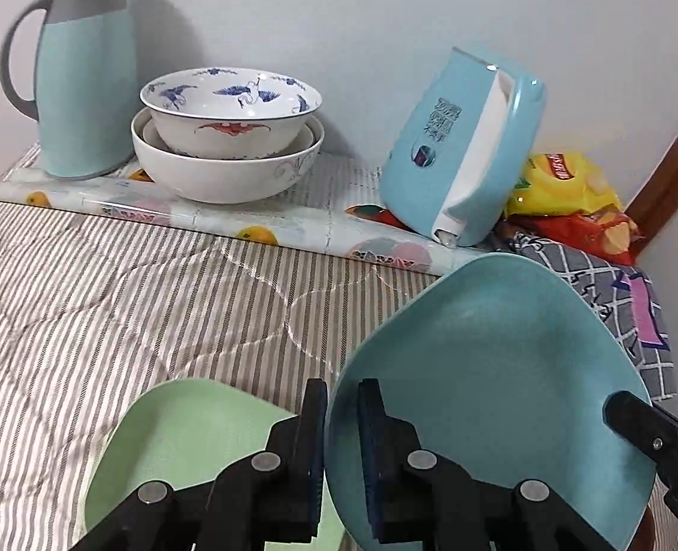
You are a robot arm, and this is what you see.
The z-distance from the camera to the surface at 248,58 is 37.3 centimetres.
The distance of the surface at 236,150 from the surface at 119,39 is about 19.0 centimetres.
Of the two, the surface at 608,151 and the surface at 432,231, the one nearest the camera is the surface at 432,231.
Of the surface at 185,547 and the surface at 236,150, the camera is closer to the surface at 185,547.
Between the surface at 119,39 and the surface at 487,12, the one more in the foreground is the surface at 119,39.
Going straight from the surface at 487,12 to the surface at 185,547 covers 50.3 centimetres.
